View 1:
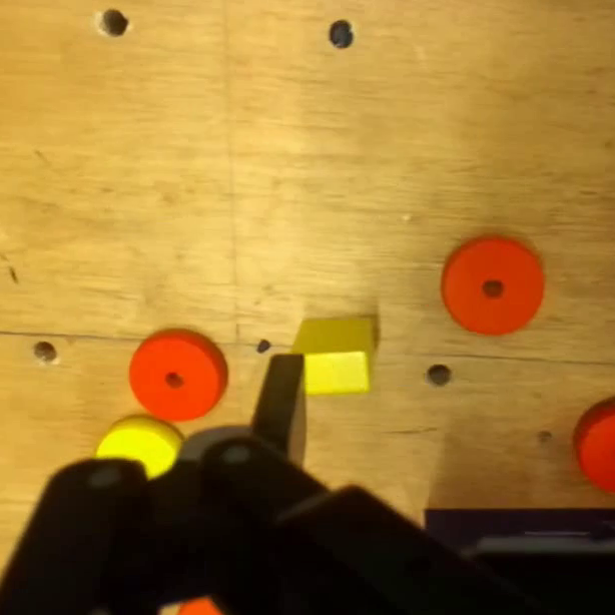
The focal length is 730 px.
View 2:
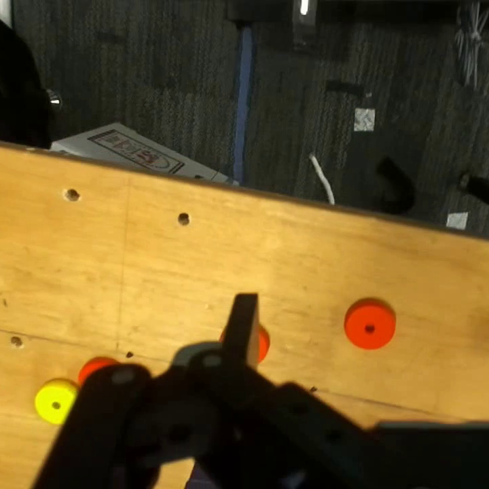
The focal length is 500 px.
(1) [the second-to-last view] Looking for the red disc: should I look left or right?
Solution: left
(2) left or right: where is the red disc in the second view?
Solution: right
